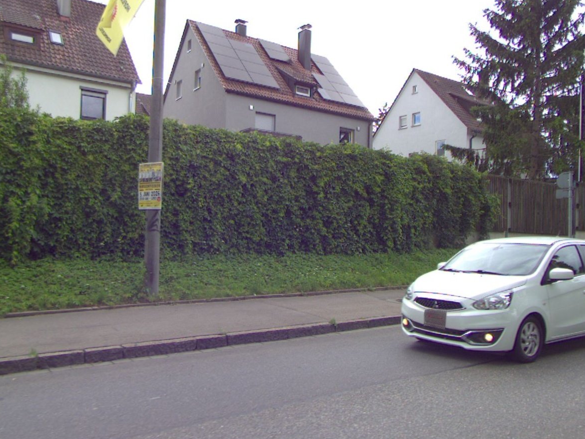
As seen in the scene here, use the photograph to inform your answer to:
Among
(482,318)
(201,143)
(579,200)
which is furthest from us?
(579,200)

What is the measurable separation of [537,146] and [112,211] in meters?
23.1

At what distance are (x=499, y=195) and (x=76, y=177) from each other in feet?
52.2

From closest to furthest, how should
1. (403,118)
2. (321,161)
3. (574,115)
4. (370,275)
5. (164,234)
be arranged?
1. (164,234)
2. (370,275)
3. (321,161)
4. (574,115)
5. (403,118)

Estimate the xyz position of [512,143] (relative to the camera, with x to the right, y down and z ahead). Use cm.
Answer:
(1072, -359, 2579)

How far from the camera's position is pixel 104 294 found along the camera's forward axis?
8456 millimetres

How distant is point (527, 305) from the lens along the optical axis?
6.48m

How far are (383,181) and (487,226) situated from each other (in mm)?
5880

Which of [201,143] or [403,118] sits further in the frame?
[403,118]

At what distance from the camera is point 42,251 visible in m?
9.56

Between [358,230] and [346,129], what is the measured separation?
17.0 metres

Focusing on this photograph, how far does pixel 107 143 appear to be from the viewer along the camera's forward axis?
34.5ft

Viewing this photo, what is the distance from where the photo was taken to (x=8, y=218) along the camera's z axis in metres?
8.71

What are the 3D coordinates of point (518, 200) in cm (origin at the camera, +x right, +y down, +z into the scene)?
(887, -73, 2076)

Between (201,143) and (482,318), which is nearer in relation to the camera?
(482,318)

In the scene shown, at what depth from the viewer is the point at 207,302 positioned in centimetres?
889

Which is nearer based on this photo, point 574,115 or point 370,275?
point 370,275

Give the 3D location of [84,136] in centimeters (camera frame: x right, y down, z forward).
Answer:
(-447, -171, 1014)

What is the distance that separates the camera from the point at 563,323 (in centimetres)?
686

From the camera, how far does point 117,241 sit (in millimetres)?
10348

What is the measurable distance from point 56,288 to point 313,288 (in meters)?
5.35

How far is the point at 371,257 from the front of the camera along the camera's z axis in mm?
14031

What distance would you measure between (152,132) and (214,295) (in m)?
3.23
